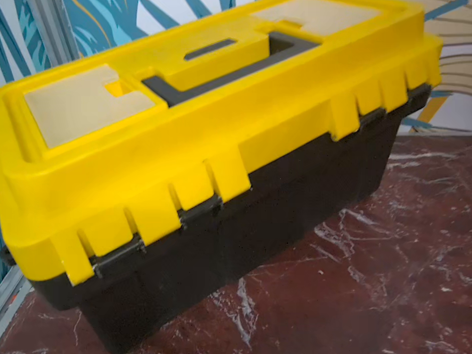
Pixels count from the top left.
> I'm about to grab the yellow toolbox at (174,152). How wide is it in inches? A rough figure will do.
9 inches
